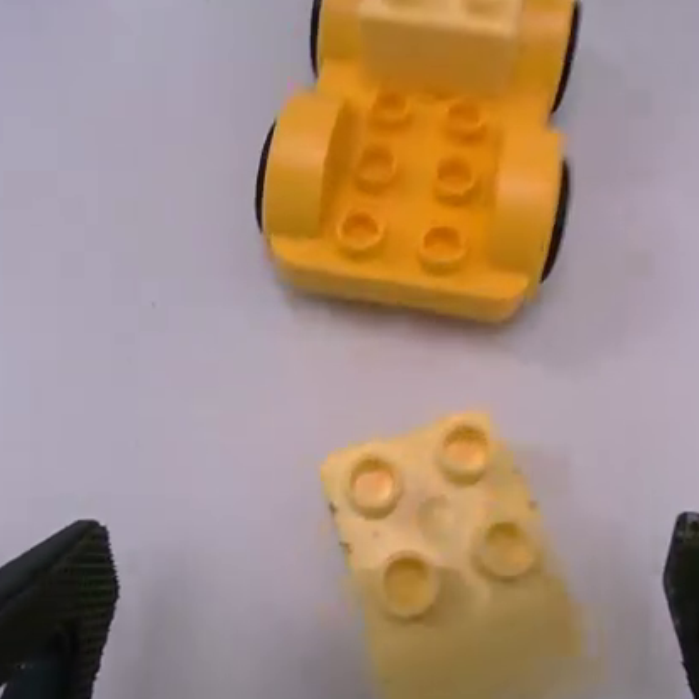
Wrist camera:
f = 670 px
Question: Aligning with the pale yellow block at pixel (441, 27). Lateral correction? Vertical correction?
Answer: Right 10 millimeters, up 67 millimeters.

Question: With respect to the gripper, is the loose block at pixel (458, 549) located on the left or on the right?
Answer: Right.

Question: Still short of the pale yellow block at pixel (441, 27) after the jaws advance 30 millimeters straight ahead? Answer yes or no.
Answer: Yes.

Question: What's the remaining forward stroke to the loose block at pixel (458, 549)?
Answer: Approx. 6 millimeters.

